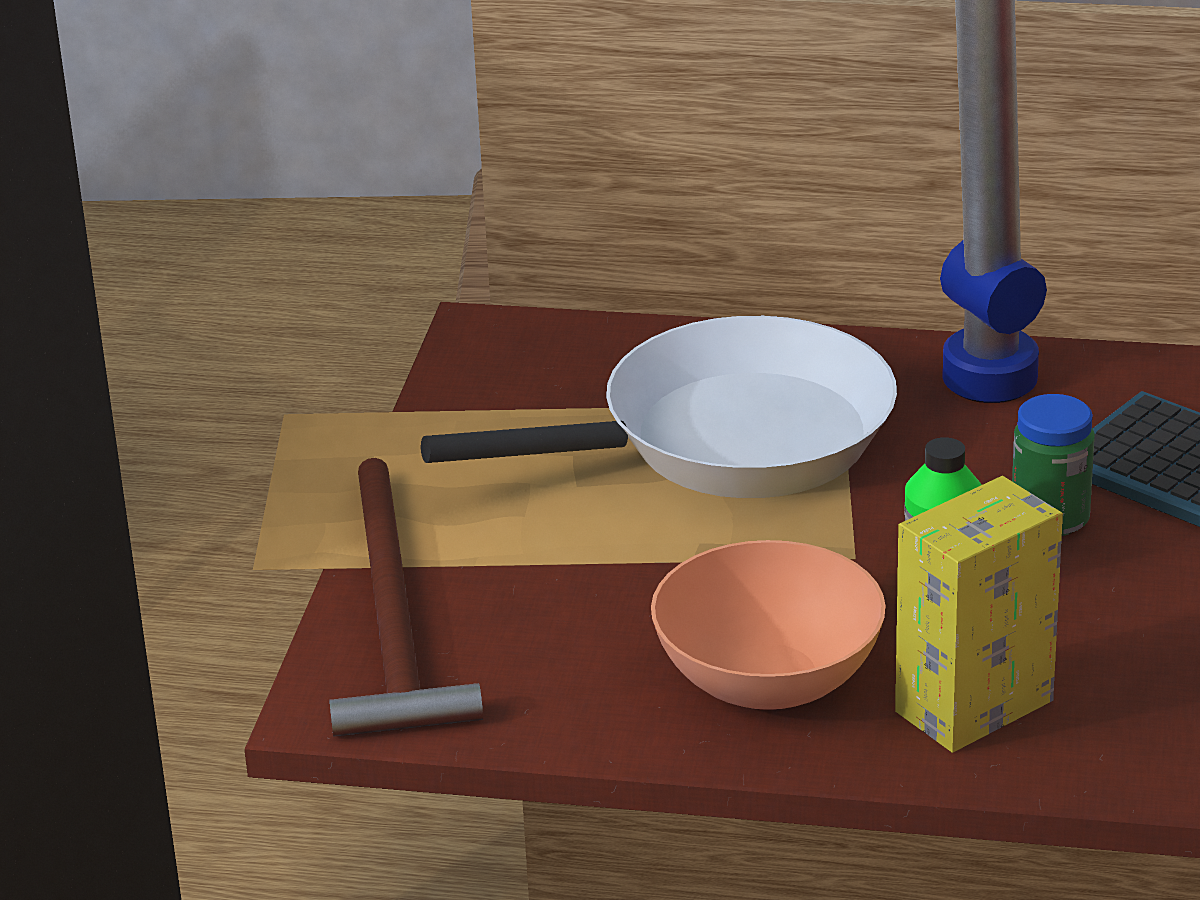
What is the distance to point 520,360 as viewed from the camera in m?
2.74

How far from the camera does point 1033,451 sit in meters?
2.44

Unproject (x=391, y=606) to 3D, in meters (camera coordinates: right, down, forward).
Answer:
(-0.159, 0.119, 2.389)

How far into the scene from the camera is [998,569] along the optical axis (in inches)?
86.41

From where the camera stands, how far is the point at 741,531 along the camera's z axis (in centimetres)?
250.2

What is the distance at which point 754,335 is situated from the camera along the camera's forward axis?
269.6 centimetres

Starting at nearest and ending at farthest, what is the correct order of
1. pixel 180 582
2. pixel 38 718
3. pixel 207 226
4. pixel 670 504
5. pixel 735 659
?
1. pixel 735 659
2. pixel 670 504
3. pixel 38 718
4. pixel 180 582
5. pixel 207 226

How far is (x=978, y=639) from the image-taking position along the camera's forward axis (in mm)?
2215

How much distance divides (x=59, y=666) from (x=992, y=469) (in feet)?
2.92

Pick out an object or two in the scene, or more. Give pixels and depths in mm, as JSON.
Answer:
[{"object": "hammer", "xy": [395, 634], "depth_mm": 2358}, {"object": "jar", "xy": [1056, 455], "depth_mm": 2431}]

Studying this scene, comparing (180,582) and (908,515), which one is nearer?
(908,515)

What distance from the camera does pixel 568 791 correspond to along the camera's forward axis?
2259 millimetres

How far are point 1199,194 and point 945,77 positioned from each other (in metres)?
0.26

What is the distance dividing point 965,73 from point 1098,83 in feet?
1.29

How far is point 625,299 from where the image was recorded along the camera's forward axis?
10.069ft

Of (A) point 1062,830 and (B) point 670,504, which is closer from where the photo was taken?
(A) point 1062,830

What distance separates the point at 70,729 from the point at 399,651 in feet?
2.23

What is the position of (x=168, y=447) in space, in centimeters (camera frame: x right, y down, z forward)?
(-60.6, -0.4, 441.1)
